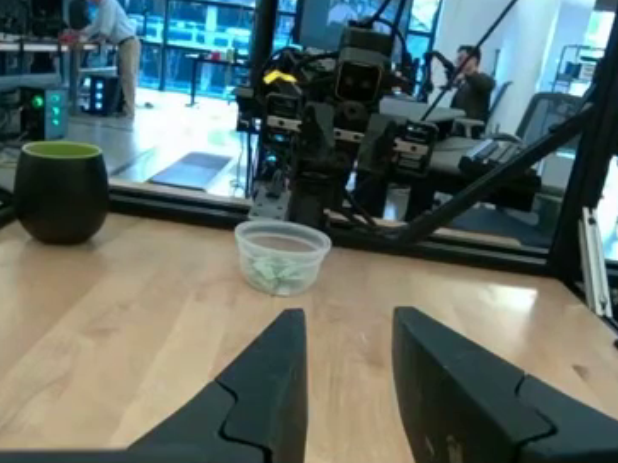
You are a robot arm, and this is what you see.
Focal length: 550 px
1. Please compute the straight-line distance between the surface at column 21, row 62 and the surface at column 254, row 320. [inches] Round it. Digits only.
196
2. Which one's further back, the surface at column 53, row 431 or the surface at column 254, row 320?
surface at column 254, row 320
3. What's the camera's distance to the surface at column 21, row 62 (inches)? Round it. Digits only.
181
